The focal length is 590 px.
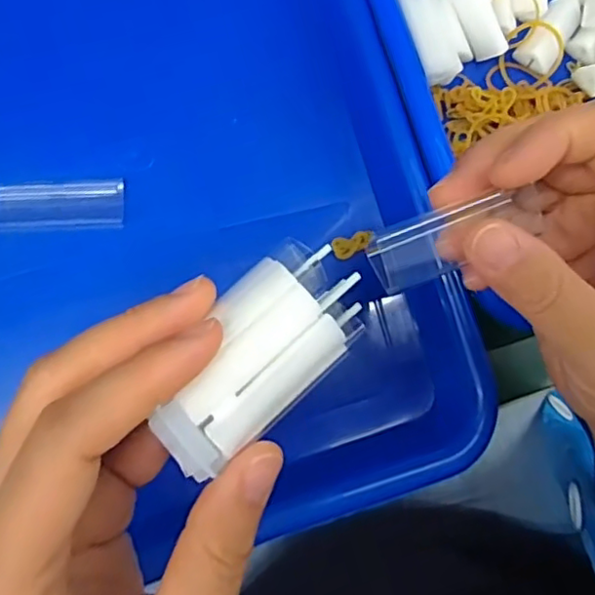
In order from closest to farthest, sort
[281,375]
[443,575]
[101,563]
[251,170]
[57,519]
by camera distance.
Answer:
[57,519] < [281,375] < [101,563] < [251,170] < [443,575]

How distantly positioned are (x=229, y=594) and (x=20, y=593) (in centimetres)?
5.0

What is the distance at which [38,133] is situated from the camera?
0.976ft

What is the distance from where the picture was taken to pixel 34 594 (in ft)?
0.500

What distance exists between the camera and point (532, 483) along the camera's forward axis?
15.98 inches

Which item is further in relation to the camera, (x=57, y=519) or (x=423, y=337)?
(x=423, y=337)

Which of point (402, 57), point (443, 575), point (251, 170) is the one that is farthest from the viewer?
point (443, 575)

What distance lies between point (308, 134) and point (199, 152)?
0.190 ft

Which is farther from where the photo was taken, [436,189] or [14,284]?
[14,284]

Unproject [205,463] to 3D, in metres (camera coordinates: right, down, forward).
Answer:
(-0.024, 0.042, 0.175)

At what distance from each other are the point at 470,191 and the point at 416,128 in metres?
0.098

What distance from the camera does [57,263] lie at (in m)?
0.282

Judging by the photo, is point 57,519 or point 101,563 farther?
point 101,563

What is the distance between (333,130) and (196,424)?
0.571ft

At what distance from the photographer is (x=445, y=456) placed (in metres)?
0.261

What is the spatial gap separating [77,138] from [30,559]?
21.3 cm

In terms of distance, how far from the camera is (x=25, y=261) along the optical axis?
0.278m

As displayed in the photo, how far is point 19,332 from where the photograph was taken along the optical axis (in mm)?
277

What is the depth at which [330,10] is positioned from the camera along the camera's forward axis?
0.931ft

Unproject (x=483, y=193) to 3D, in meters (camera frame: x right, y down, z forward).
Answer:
(0.057, -0.033, 0.178)

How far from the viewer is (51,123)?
0.301 metres

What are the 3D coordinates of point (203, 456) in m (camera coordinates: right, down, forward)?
(-0.025, 0.040, 0.174)
